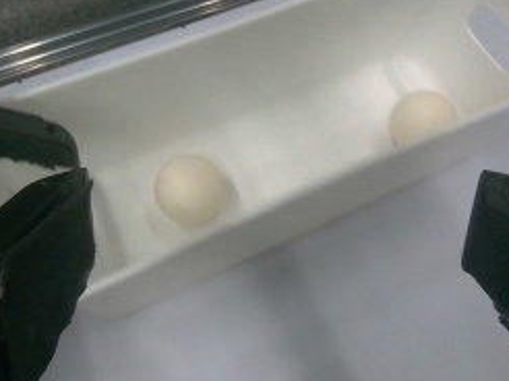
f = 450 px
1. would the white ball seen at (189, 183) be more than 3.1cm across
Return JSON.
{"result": true}
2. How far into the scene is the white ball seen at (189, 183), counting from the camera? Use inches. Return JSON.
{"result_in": 10.2}
